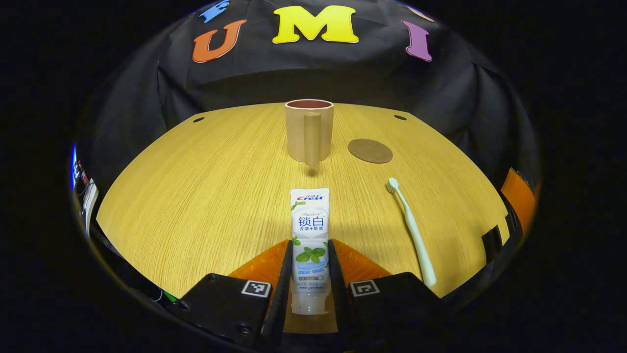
Give the depth of the pale toothbrush at <414, 229> relative to the camera. -> 14.9 cm
Depth estimate for the round brown coaster at <370, 150>, please. -> 28.5 cm
camera to the wooden desktop at <205, 196> distance pls -> 19.3 cm
what depth is the surface at <307, 87> at -> 52.0 cm
